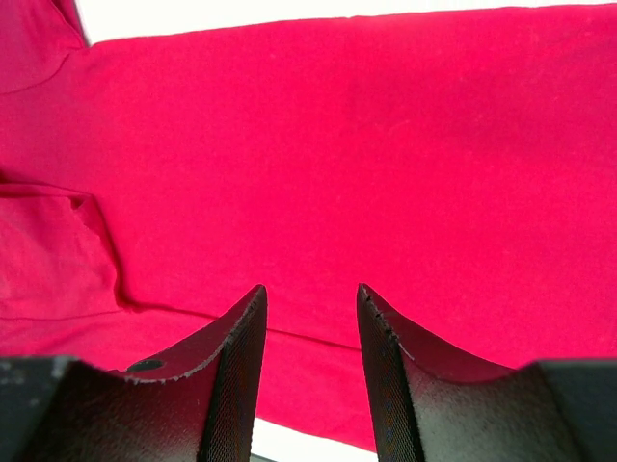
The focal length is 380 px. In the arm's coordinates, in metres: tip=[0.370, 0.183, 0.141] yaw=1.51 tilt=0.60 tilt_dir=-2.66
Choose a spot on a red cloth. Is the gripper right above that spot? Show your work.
Red cloth: at (425, 158)
Spot straight below the gripper: (375, 199)
Gap right in the picture ≈ 0.030 m
Gap up in the picture ≈ 0.030 m
Picture right, in the arm's axes = (cos(yaw), sin(yaw)) = (cos(1.51), sin(1.51)) = (0.061, 0.998)
Picture up, in the arm's axes = (-sin(yaw), cos(yaw)) = (-0.998, 0.061)
Move = gap right × picture right + gap up × picture up = 0.030 × (0.061, 0.998) + 0.030 × (-0.998, 0.061) = (-0.028, 0.032) m
New position = tip + move = (0.370, 0.183) + (-0.028, 0.032) = (0.342, 0.215) m
Distance to move = √((-0.028)² + 0.032²) = 0.043 m
Lined up (within 0.02 m)? 0.043 ≥ 0.02, so no
